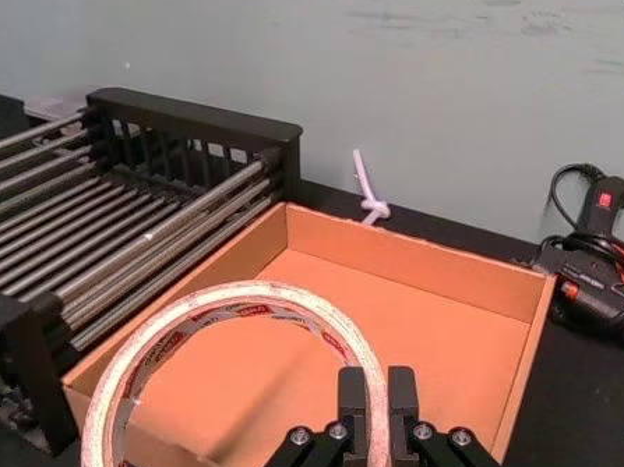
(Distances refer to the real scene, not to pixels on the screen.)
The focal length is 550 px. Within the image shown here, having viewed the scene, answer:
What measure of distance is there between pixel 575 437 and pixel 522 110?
0.233m

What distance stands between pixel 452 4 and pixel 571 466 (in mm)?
311

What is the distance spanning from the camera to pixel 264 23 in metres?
0.487

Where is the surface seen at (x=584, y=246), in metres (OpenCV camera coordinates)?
(0.174, 0.008, 0.339)

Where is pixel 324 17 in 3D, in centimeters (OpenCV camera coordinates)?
(1.1, -18.1, 45.2)

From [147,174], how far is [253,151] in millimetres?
133

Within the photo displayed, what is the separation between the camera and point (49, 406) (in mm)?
271

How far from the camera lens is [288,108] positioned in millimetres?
516

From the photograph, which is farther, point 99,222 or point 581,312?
point 99,222

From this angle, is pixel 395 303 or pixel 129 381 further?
pixel 395 303

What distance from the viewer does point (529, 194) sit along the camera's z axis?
42.4cm

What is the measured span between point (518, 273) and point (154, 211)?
0.298 metres

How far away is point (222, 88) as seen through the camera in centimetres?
55.2

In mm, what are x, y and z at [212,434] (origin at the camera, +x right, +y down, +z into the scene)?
(-50, 103, 290)

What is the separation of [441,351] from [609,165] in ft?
0.621

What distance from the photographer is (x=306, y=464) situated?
14.7cm

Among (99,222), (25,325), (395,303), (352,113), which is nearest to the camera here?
(25,325)

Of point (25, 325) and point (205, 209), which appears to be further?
point (205, 209)

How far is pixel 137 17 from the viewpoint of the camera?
57.4 cm

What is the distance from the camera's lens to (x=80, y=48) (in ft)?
2.119

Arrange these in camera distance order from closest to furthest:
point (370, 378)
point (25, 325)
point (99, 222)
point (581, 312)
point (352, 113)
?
point (370, 378), point (25, 325), point (581, 312), point (99, 222), point (352, 113)

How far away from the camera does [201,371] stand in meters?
0.327

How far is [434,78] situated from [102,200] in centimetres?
29.7
